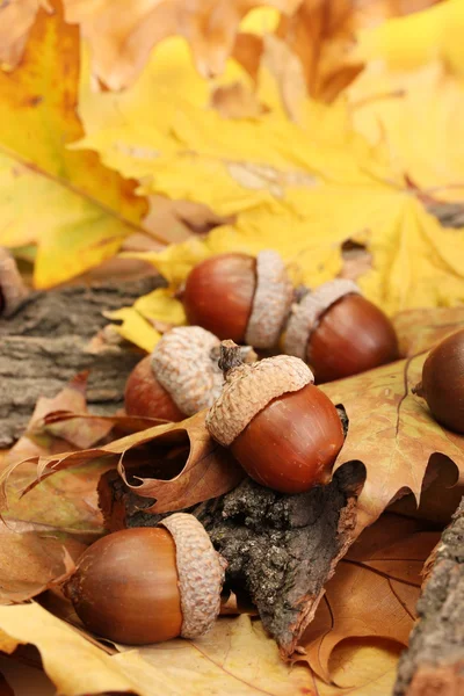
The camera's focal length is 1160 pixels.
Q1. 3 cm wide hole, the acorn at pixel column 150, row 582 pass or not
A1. Yep.

